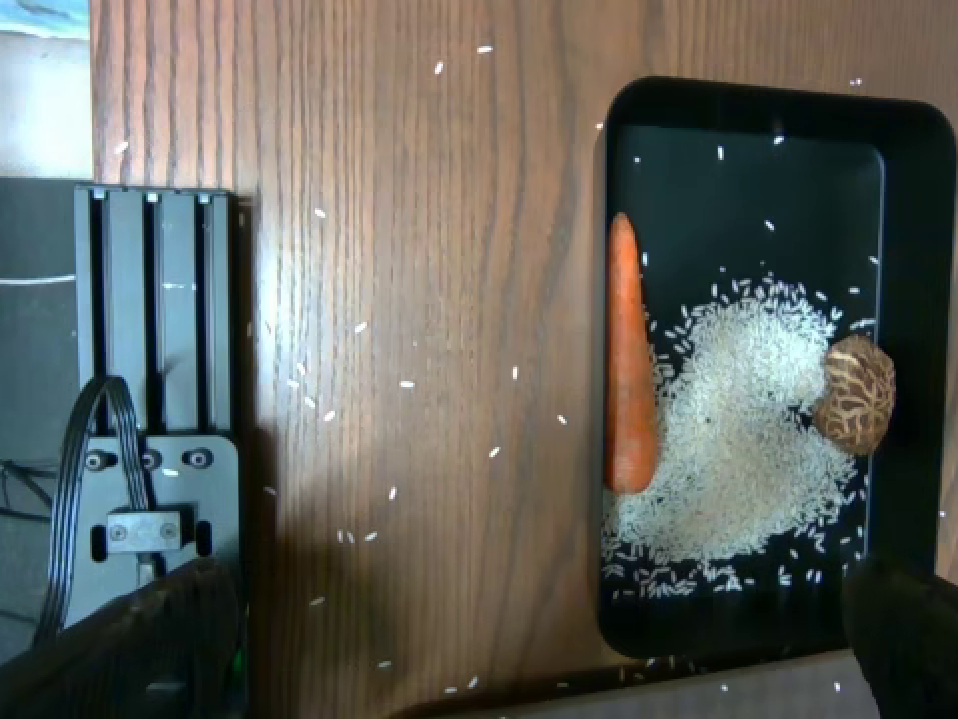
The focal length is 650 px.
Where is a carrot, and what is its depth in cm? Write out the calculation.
Pixel: (631, 412)
Edges: (630, 492), (632, 232)
Size in the image = √((632 − 630)² + (492 − 232)²) = 260 px
Physical size ≈ 12.5 cm
Depth = focal length × physical size ÷ size in the image = 650 × 12.5 ÷ 260 = 31.2 cm
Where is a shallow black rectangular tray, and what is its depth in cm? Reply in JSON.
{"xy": [849, 182], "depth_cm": 35.1}
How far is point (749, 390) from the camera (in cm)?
34.7
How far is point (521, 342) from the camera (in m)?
0.32
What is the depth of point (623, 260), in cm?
31.1
